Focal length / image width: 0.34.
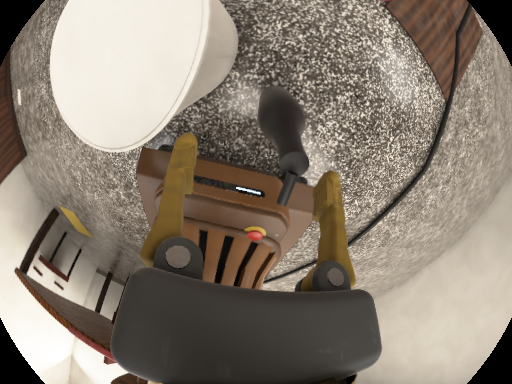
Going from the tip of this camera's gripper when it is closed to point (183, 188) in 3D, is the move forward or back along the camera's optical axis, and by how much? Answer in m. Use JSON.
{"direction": "back", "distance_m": 0.045}

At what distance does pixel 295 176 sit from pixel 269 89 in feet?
0.79

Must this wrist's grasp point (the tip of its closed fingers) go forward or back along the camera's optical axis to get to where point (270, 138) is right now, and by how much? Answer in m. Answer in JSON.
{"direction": "forward", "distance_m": 0.077}

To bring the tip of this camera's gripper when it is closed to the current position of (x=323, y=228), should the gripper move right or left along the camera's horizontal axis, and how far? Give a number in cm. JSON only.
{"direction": "right", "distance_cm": 4.0}

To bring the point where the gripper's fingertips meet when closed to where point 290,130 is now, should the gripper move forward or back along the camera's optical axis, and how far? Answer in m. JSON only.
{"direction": "forward", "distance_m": 0.032}

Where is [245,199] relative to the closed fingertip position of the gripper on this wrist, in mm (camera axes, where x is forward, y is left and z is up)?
(189, 23, -35)

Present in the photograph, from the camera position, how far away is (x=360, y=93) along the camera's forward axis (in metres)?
0.31

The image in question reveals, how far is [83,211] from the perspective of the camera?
0.71 m

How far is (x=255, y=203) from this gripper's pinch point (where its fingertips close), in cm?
19.3

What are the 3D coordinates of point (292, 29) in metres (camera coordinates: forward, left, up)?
(0.237, -0.075, 0.336)

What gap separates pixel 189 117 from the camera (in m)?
0.38

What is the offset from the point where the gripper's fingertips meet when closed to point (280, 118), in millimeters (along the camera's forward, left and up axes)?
(53, -25, 65)

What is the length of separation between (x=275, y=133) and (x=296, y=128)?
0.081 feet

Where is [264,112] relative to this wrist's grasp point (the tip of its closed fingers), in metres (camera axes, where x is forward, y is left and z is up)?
(0.075, -0.008, 0.083)

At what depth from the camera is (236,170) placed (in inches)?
15.16

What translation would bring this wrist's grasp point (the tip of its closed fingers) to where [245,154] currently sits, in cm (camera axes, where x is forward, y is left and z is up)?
(31.7, 3.2, 7.9)

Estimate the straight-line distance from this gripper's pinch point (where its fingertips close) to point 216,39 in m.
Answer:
0.16

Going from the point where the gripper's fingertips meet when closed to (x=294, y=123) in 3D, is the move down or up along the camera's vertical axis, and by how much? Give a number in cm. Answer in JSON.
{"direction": "up", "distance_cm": 5.8}

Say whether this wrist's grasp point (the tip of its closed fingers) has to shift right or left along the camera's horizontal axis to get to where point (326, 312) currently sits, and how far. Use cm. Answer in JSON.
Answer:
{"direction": "right", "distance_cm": 1.7}

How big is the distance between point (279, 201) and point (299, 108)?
0.457 feet
